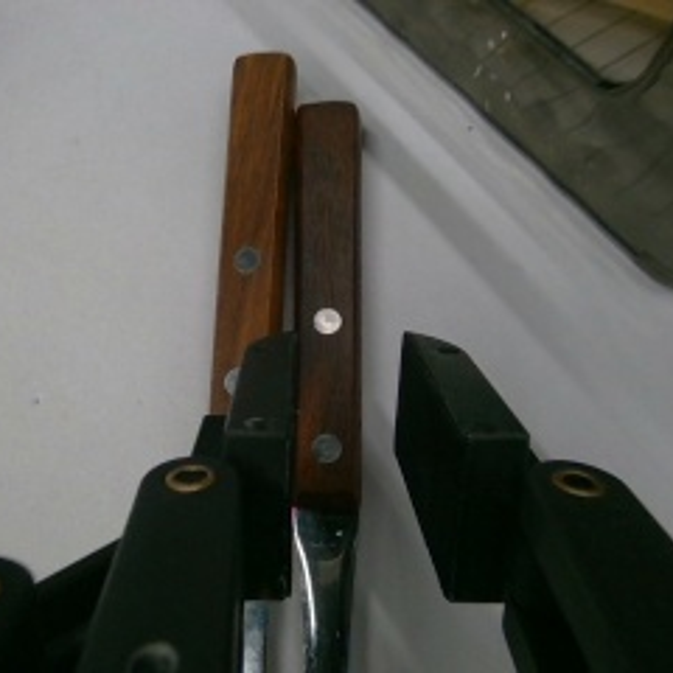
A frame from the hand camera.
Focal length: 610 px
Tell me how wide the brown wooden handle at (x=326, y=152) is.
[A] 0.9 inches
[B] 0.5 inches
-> [B] 0.5 inches
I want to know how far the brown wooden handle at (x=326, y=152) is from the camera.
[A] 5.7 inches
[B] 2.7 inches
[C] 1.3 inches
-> [A] 5.7 inches
